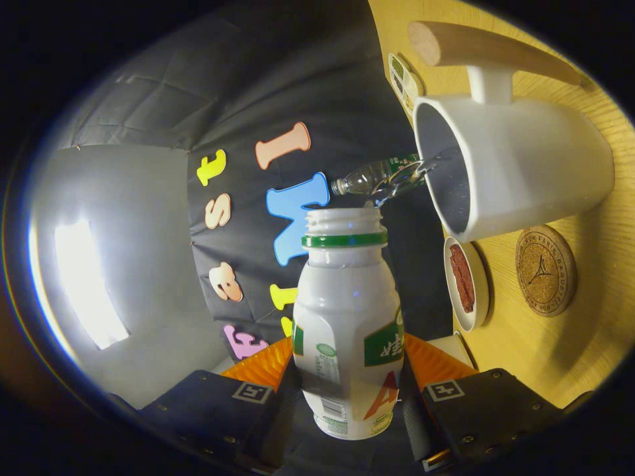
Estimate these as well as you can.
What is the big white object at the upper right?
A white container with a wooden handle

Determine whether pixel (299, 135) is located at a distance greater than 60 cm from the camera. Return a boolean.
true

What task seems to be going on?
The gripper is handling an open white bottle, perhaps to pour from it.

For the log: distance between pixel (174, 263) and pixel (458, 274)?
roughly 162.2 cm

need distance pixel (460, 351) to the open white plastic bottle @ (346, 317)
roughly 40.3 cm

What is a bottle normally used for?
Holding and pouring liquids

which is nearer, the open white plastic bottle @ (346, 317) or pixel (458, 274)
the open white plastic bottle @ (346, 317)

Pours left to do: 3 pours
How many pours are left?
There are 3 pours left to do.

